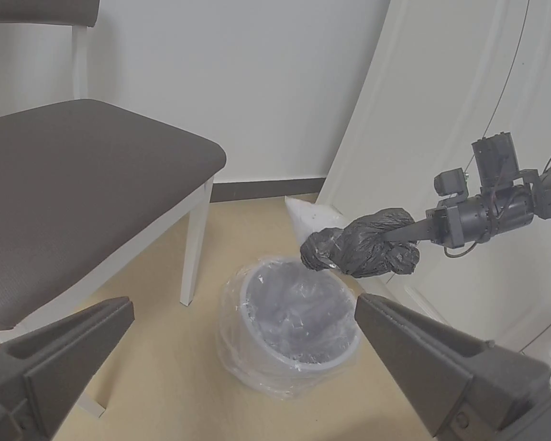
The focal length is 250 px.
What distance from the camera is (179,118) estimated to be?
0.686 meters

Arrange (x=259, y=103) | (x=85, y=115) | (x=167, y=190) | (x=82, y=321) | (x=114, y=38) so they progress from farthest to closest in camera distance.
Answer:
(x=259, y=103) → (x=114, y=38) → (x=85, y=115) → (x=167, y=190) → (x=82, y=321)

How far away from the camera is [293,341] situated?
1.686ft

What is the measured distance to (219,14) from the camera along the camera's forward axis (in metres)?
0.531

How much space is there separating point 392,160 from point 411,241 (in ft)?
1.522

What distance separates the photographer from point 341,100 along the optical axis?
0.981 m

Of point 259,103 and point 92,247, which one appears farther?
point 259,103

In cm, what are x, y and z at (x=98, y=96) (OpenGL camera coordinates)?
(-47.8, 32.5, -51.1)

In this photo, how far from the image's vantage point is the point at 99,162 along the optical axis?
243 mm

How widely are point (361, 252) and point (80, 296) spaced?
32.4 centimetres

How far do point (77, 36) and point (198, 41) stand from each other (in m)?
0.339

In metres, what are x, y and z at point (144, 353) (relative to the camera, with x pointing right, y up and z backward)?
(-0.277, -0.306, -0.479)

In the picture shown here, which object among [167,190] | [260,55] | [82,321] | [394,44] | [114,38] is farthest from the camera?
[260,55]

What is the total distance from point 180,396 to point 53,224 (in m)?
0.461

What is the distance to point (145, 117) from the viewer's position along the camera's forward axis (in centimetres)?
38.5

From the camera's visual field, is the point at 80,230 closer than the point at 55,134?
Yes

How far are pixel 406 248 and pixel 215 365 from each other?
1.530ft

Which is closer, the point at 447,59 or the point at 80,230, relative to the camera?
the point at 80,230

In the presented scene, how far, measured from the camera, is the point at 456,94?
0.494m

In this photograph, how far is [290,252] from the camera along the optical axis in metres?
0.898

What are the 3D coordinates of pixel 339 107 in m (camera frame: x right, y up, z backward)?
(0.293, 0.480, -1.004)

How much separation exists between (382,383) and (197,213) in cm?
64.9

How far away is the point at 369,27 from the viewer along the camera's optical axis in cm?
79.7
